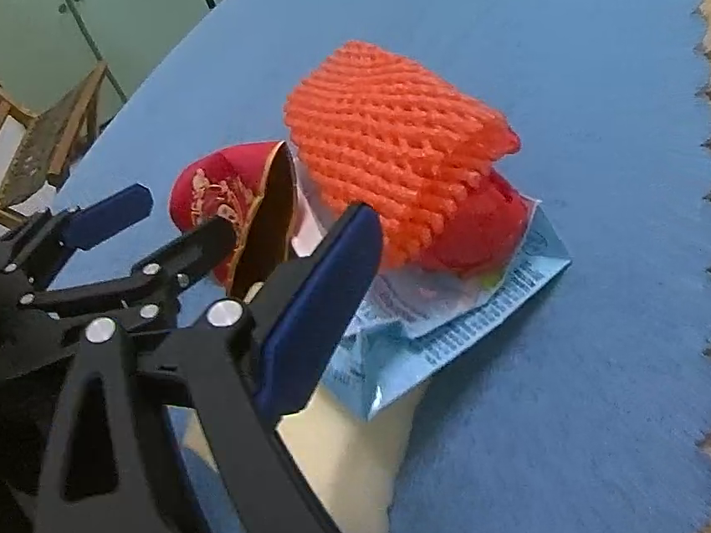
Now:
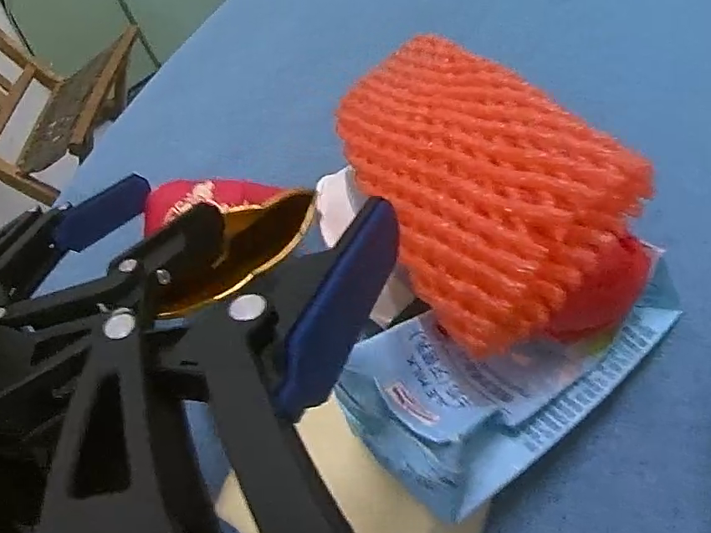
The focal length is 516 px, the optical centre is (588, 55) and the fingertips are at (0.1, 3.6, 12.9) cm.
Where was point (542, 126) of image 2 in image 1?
[427, 95]
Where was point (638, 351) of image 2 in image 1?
[528, 291]
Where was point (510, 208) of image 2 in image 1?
[400, 153]
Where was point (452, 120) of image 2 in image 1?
[367, 98]
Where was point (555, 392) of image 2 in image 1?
[452, 316]
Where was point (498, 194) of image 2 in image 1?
[394, 144]
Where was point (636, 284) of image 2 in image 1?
[516, 227]
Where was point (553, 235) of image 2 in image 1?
[431, 172]
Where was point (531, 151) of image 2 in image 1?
[417, 112]
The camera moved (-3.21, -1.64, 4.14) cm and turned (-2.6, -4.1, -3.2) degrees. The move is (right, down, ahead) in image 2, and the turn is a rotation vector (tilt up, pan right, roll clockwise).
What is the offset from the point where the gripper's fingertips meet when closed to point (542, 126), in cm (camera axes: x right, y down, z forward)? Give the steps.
Same point in image 1: (427, 95)
Lens distortion: too large to triangulate
Depth ≈ 14.2 cm
Right of the camera = (x − centre x) × depth / focal length = (542 − 588) × 14.2 / 516 = -1.3 cm
Down from the camera = (y − centre y) × depth / focal length = (126 − 55) × 14.2 / 516 = 2.0 cm
From the fingertips = (right, down, depth) − fingertips = (-1.3, 2.0, 14.2) − (0.1, 3.6, 12.9) = (-1.4, -1.6, 1.3) cm
Between the fingers? no
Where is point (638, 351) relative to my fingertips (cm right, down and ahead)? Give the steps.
Same point in image 1: (528, 291)
Lens distortion: too large to triangulate
Depth ≈ 15.3 cm
Right of the camera ≈ 1.7 cm
Down from the camera ≈ 10.0 cm
From the fingertips = (right, down, depth) − fingertips = (1.7, 10.0, 15.3) − (0.1, 3.6, 12.9) = (1.6, 6.4, 2.4) cm
Between the fingers? no
